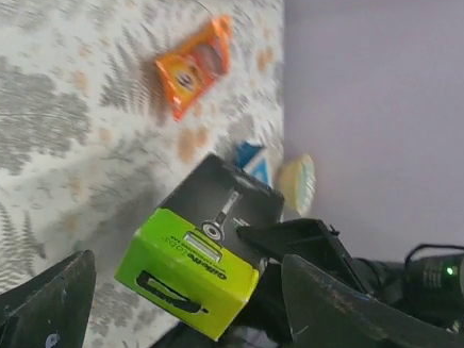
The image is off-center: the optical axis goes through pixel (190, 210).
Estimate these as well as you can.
Report x, y, z in centimetres for the orange snack packet, relative to the camera, with axes x right, y down, z forward.
Answer:
0.0, -16.8, 49.4
